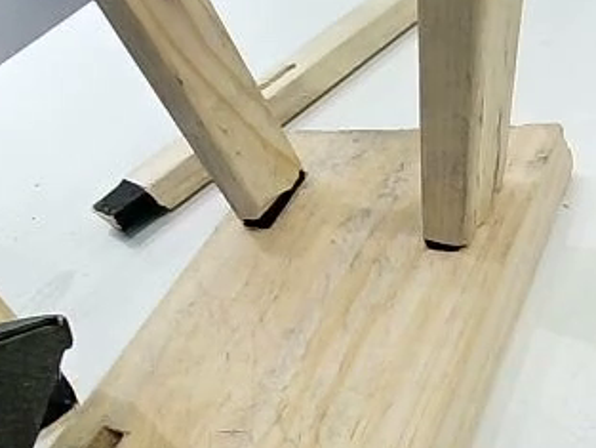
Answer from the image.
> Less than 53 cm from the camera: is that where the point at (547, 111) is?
Yes
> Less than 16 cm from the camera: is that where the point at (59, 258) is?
No
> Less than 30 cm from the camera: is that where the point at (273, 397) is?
Yes
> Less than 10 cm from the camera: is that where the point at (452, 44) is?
No
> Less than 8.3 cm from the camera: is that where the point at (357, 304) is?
No
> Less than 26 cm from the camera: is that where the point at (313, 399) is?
Yes
